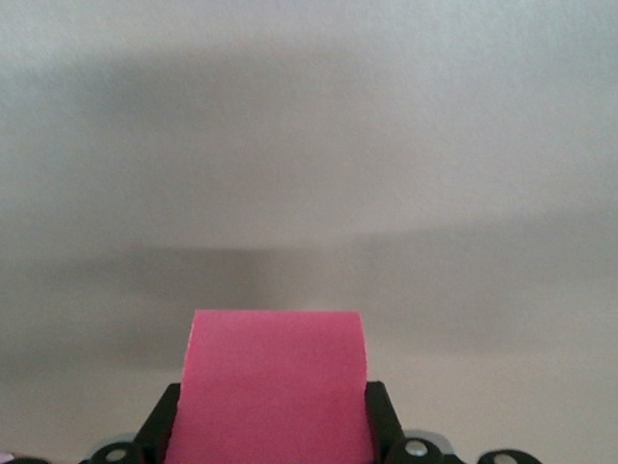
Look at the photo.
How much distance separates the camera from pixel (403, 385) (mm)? 290 mm
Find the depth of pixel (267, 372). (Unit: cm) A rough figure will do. 14 cm
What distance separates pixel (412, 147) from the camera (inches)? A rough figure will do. 9 in
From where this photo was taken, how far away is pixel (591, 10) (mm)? 210 mm
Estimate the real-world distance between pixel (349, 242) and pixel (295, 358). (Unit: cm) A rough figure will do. 12 cm
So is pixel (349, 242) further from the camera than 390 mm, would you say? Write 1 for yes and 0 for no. 0
